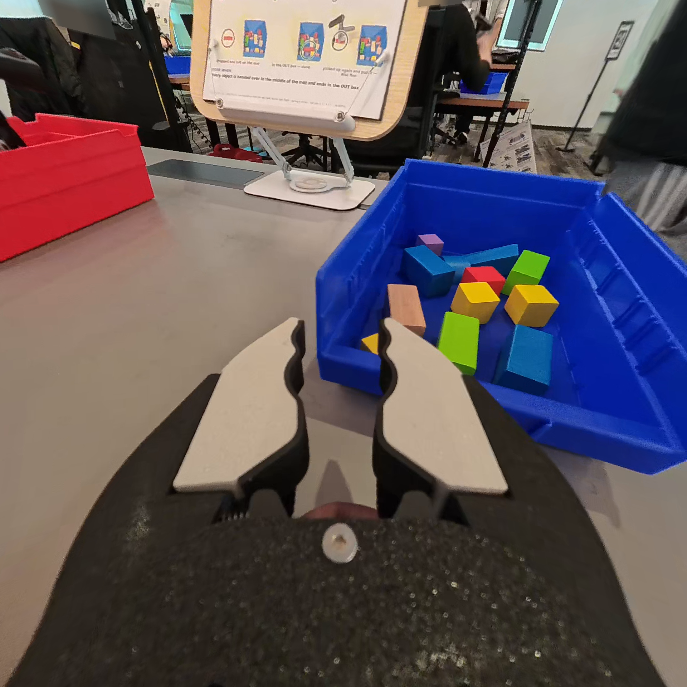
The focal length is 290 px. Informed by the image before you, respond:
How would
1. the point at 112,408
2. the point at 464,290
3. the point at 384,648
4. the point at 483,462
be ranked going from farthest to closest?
the point at 464,290 > the point at 112,408 > the point at 483,462 > the point at 384,648

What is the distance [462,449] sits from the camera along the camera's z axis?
0.070m

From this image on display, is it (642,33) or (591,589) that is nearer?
(591,589)

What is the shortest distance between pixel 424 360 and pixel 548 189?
1.141 ft

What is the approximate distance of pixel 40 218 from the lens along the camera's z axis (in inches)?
14.46

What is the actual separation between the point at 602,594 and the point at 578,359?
253 mm

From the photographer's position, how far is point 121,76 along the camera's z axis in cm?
144.2

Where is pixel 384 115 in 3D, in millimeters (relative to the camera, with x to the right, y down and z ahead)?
(55, -305, 386)

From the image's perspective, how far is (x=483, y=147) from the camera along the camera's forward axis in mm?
1916

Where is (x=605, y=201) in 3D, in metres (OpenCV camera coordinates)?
(0.254, -0.138, 0.280)

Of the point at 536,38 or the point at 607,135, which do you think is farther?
the point at 536,38

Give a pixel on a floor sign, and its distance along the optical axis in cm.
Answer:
(619, 39), 337.0 cm

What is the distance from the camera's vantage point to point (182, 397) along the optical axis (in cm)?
22.2

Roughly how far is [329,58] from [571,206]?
1.193ft

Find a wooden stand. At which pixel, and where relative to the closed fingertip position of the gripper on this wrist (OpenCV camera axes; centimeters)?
(308, 122), offset (-4.9, -30.3, 26.5)

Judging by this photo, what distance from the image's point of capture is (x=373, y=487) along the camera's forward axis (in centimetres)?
18.0

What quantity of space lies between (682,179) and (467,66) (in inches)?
52.56

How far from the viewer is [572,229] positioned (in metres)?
0.326

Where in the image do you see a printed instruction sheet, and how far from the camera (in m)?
(297, 55), 0.398 m

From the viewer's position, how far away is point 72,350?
25.3cm
